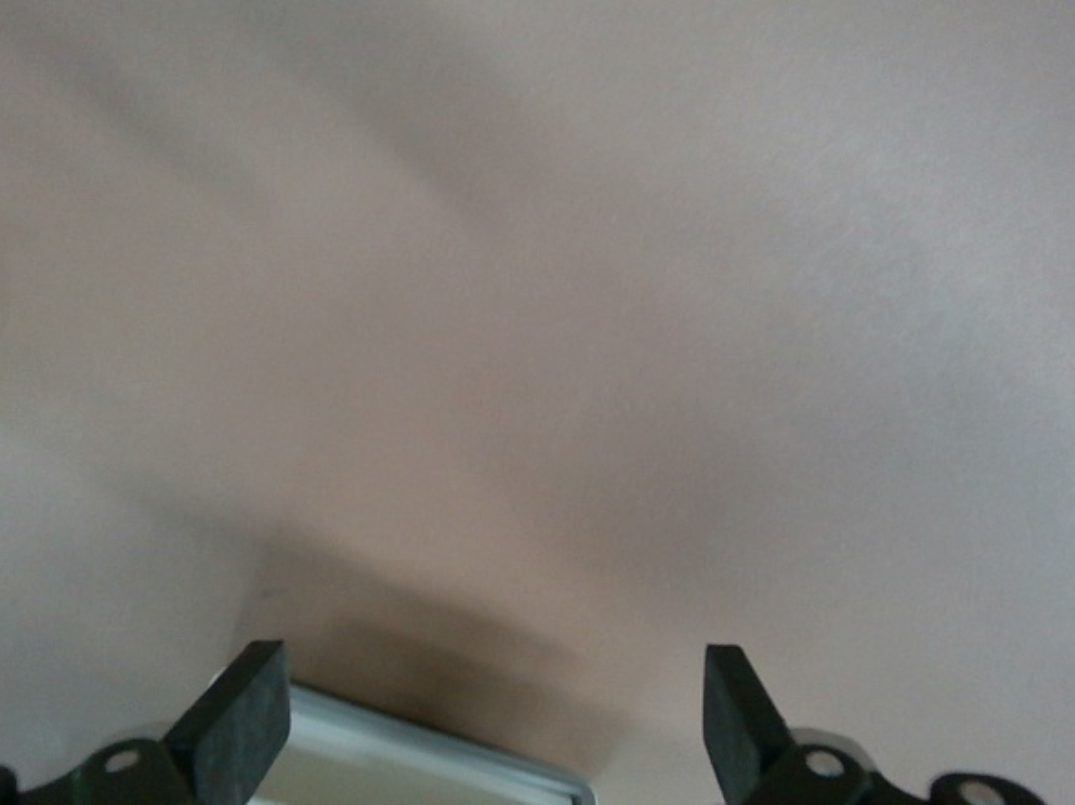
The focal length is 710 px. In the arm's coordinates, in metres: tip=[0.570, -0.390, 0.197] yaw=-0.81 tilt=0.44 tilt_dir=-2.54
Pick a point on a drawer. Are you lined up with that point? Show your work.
Drawer: pixel (498, 782)
Going straight down, the gripper lands at: (546, 336)
Error right in the image ≈ -0.039 m
Error up in the image ≈ -0.337 m
Image right, in the arm's axes = (cos(yaw), sin(yaw)) = (cos(-0.81), sin(-0.81)) = (0.689, -0.724)
Image up, in the arm's axes = (-sin(yaw), cos(yaw)) = (0.724, 0.689)
Move = error right * image right + error up * image up = -0.039 * (0.689, -0.724) + (-0.337) * (0.724, 0.689) = (-0.271, -0.204) m
Goal = tip + move = (0.570, -0.390) + (-0.271, -0.204) = (0.299, -0.594) m
Distance to move = sqrt((-0.271)^2 + (-0.204)^2) = 0.339 m
Lined up (within 0.02 m)? 0.339 >= 0.02, so no
